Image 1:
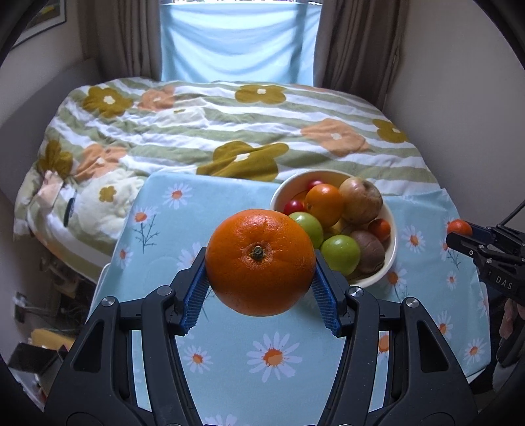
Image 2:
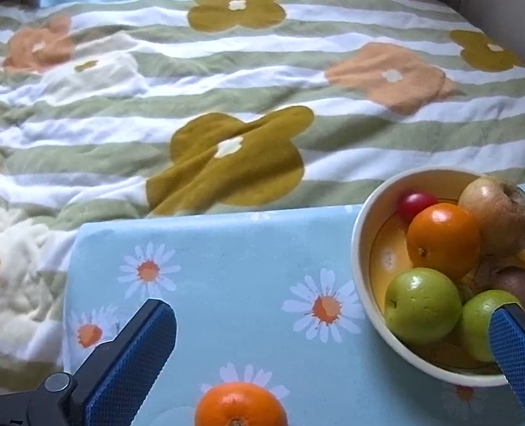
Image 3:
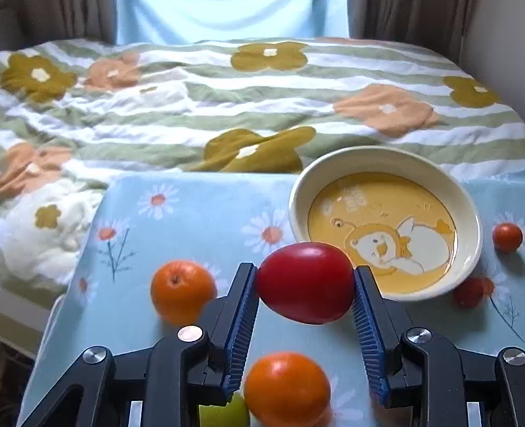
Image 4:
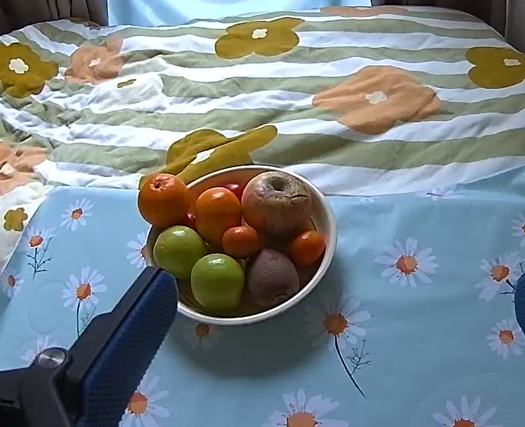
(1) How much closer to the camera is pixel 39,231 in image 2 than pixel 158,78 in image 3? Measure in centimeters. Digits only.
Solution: 42.7
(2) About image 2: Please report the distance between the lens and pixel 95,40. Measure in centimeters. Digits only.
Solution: 81.9
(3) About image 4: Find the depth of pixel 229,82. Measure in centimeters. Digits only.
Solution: 100.6
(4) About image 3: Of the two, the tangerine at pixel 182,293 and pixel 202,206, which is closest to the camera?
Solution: tangerine at pixel 182,293
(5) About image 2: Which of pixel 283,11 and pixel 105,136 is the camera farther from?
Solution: pixel 283,11
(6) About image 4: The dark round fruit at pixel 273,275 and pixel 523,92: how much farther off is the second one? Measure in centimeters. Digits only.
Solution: 39.5
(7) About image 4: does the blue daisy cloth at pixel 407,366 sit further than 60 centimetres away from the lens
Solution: Nope
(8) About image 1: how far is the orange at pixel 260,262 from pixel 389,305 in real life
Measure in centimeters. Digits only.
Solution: 6.1
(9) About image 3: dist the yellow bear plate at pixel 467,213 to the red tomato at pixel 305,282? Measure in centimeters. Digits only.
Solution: 27.8
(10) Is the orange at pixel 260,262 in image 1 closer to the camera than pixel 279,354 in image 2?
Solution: Yep
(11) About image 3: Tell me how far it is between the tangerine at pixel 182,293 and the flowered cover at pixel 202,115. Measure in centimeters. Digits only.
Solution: 66.9
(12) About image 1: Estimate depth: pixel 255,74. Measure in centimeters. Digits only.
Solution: 125.5
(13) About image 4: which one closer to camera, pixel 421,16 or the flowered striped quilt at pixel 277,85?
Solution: flowered striped quilt at pixel 277,85
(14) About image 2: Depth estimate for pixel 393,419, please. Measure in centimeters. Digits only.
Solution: 22.0
